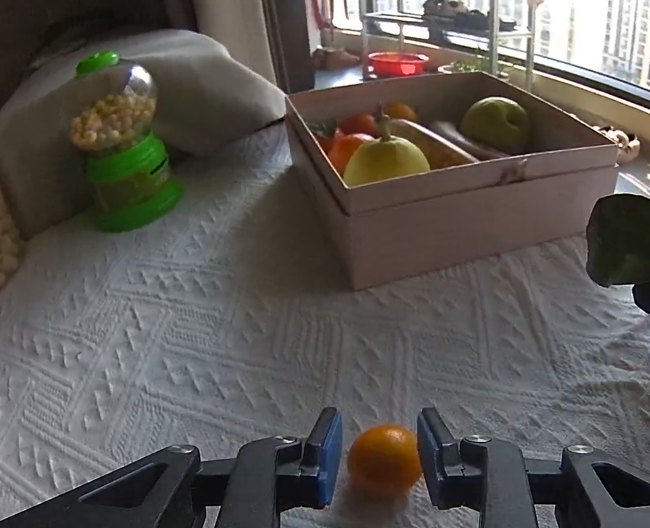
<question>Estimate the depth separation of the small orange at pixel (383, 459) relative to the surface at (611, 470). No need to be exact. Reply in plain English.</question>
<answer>Looks like 9 centimetres.</answer>
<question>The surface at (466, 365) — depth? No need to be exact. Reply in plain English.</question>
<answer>It's roughly 22 centimetres from the lens.</answer>
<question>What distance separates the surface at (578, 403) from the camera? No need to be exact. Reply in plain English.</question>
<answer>About 19 centimetres.</answer>
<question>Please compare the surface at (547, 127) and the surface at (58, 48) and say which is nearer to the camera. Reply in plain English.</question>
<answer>The surface at (547, 127) is nearer the lens.</answer>
